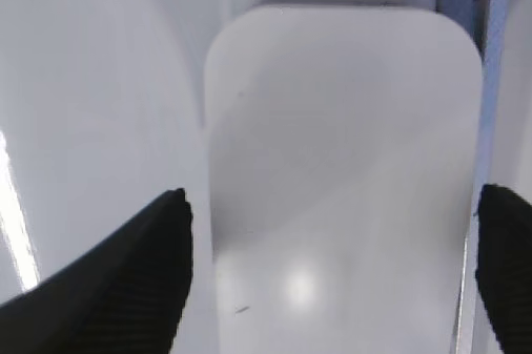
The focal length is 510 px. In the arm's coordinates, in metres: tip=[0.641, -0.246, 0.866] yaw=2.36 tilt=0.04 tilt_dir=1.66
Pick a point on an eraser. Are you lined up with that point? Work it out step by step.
Eraser: pixel (342, 165)
Going straight down, the gripper lands at: (333, 221)
Gap right in the image ≈ 0.001 m
Gap up in the image ≈ 0.016 m
Image right, in the arm's axes = (cos(yaw), sin(yaw)) = (cos(2.36), sin(2.36)) = (-0.710, 0.704)
Image up, in the arm's axes = (-sin(yaw), cos(yaw)) = (-0.704, -0.710)
Move = gap right · image right + gap up · image up = 0.001 · (-0.710, 0.704) + 0.016 · (-0.704, -0.710) = (-0.012, -0.011) m
Target = tip + move = (0.641, -0.246) + (-0.012, -0.011) = (0.629, -0.257) m
Length of the move = √((-0.012)² + (-0.011)²) = 0.016 m
Lined up (within 0.02 m)? 0.016 < 0.02, so yes
